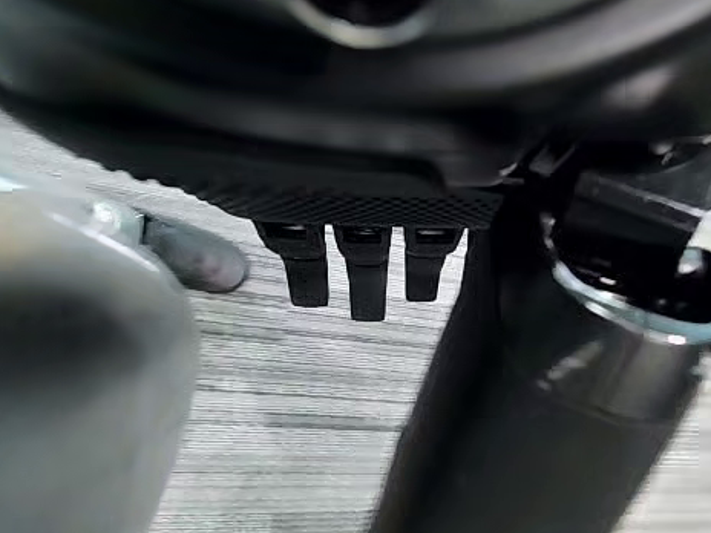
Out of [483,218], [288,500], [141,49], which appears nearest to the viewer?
[141,49]

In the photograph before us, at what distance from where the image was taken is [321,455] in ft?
1.876

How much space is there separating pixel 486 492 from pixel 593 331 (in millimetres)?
38

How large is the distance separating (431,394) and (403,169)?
4.8 centimetres

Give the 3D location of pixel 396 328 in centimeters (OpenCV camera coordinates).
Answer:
(5.3, 8.1, 59.6)

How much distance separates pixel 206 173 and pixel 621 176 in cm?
5.9

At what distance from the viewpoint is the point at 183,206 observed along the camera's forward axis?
56.1cm

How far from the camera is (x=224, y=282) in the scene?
0.571m

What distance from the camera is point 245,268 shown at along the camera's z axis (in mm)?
578

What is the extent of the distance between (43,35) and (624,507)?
0.105 m

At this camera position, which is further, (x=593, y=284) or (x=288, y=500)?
(x=288, y=500)

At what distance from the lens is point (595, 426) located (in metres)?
0.071

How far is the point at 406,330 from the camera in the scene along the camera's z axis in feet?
1.961

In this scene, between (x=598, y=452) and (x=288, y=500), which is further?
(x=288, y=500)

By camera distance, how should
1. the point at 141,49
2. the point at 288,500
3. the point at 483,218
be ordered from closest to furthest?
1. the point at 141,49
2. the point at 483,218
3. the point at 288,500

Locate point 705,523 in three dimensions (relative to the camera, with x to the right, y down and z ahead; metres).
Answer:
(0.573, 0.421, 0.653)

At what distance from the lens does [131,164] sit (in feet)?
0.240

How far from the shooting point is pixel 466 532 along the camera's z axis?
0.085 meters

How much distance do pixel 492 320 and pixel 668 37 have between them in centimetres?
4.5

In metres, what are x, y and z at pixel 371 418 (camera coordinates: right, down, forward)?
(0.020, 0.195, 0.582)

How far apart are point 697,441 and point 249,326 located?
28.21 inches

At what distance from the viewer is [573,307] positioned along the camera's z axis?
0.066m

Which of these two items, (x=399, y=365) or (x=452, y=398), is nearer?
(x=452, y=398)
